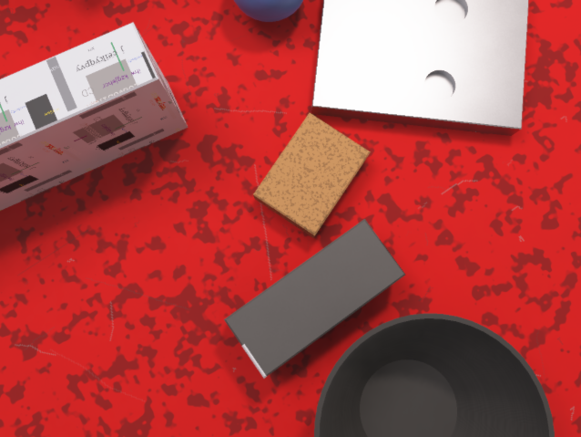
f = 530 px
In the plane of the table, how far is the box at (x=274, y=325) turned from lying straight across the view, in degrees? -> 35
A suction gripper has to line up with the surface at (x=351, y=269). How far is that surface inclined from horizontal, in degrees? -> 0
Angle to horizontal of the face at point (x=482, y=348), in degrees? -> 66
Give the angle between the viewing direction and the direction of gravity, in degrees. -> 7
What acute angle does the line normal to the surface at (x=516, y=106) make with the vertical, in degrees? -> 0
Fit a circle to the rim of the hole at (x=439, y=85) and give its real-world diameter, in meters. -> 0.017
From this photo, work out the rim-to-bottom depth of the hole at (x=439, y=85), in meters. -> 0.005
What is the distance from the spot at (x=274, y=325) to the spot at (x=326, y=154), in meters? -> 0.089
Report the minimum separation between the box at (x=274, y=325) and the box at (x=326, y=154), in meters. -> 0.008
